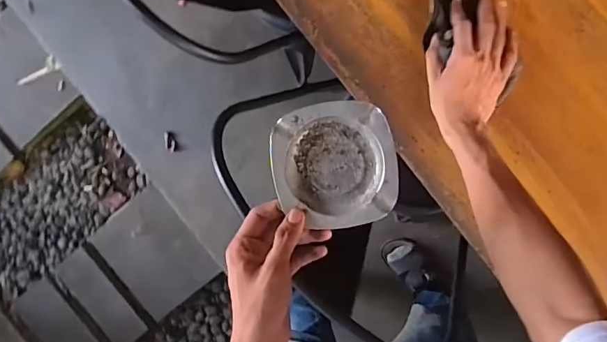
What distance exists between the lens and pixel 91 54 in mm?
1380

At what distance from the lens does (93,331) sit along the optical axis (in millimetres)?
1678

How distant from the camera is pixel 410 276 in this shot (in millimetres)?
1262

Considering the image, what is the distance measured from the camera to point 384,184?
0.39 metres

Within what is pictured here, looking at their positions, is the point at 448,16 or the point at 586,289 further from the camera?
the point at 448,16

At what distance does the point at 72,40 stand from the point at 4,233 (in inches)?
33.03

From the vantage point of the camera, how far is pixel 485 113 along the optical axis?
0.53m

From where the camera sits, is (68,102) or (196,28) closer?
(196,28)

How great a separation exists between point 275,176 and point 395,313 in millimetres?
1017

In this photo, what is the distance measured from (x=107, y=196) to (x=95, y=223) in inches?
4.49

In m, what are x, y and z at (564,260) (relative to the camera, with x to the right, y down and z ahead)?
(0.232, 0.079, 0.374)

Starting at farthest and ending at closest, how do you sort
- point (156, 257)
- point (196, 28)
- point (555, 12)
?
1. point (156, 257)
2. point (196, 28)
3. point (555, 12)

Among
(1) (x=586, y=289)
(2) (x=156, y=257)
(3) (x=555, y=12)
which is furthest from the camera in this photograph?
(2) (x=156, y=257)

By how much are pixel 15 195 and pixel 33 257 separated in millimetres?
243

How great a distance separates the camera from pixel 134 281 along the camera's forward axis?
1665mm

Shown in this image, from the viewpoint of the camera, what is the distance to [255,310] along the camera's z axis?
35.8 cm

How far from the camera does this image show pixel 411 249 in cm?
127.7

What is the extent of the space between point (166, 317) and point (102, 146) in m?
0.68

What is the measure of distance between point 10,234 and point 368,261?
137.3 cm

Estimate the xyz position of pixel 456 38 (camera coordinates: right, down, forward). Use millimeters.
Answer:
(186, -161, 519)

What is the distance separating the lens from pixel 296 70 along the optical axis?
1.18m

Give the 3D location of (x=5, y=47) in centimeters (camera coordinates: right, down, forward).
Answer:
(-102.9, -42.8, 157.4)

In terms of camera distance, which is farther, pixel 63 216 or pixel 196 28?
pixel 63 216
